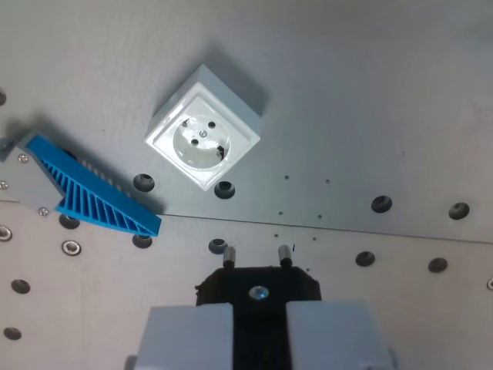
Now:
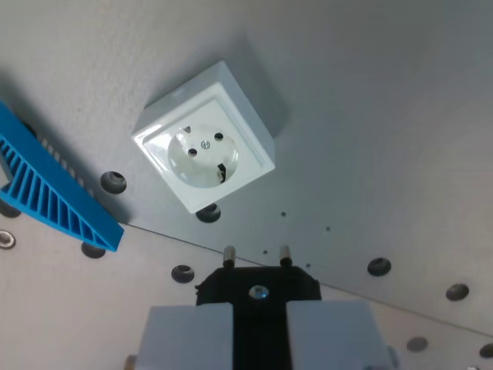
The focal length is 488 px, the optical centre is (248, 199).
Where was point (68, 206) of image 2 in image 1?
[112, 207]
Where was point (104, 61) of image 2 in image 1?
[112, 88]
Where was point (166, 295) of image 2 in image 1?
[208, 267]
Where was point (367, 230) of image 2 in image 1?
[361, 175]
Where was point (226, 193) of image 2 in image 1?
[226, 168]
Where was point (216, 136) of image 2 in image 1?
[210, 124]
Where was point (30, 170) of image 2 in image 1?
[77, 185]
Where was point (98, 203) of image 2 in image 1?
[136, 201]
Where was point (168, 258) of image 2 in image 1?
[202, 235]
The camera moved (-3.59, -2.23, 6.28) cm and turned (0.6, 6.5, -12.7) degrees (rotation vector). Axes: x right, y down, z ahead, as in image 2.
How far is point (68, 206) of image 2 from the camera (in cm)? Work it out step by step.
Same point in image 1: (112, 207)
Lens distortion: small
With the camera's turn undone = (112, 207) rotated by (-0.6, -6.5, 12.7) degrees = (52, 175)
Parallax in y = 175 - 206 = -31 px
Pixels from centre = 175 - 199 = -24 px
Depth = (focal length * move down - pixels from centre * move ahead) / parallax = (488 * (-2.23) - (-24) * 6.28) / (-31) = (-1088.24 - (-150.72)) / (-31) = -937.52 / (-31) = 30.2 cm
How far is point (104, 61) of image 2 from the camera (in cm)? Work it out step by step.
Same point in image 1: (112, 88)
Lens distortion: small
With the camera's turn undone = (112, 88) rotated by (-0.6, -6.5, 12.7) degrees = (80, 55)
Parallax in x = 80 - 104 = -24 px
Pixels from centre = 80 - 248 = -168 px
Depth = (focal length * move right - pixels from centre * move ahead) / parallax = (488 * (-3.59) - (-168) * 6.28) / (-24) = (-1751.92 - (-1055.04)) / (-24) = -696.88 / (-24) = 29.0 cm
